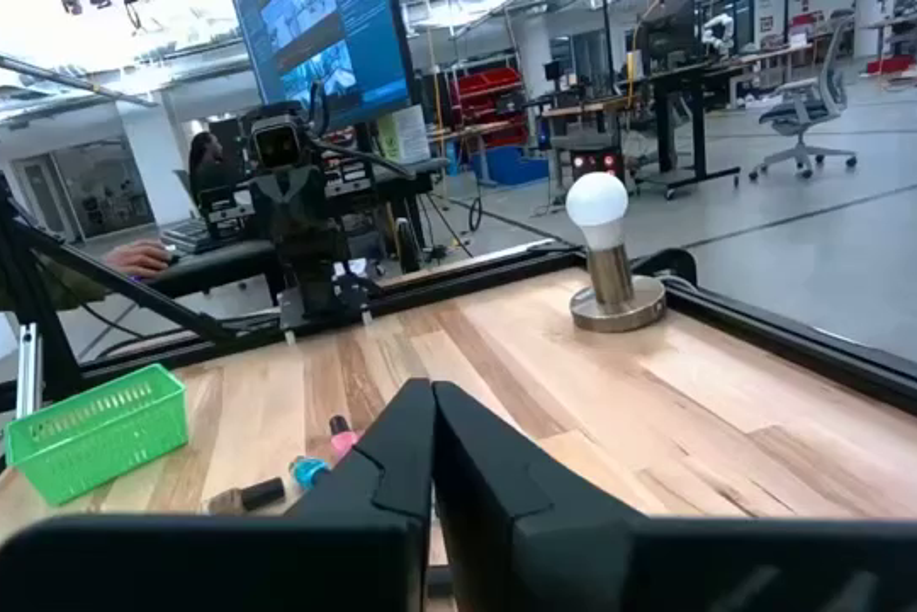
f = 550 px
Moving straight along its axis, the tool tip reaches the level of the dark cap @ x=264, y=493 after twenty-four centimetres.
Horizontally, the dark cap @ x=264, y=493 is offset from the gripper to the left.
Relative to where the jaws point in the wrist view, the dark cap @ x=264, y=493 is twenty-two centimetres down.
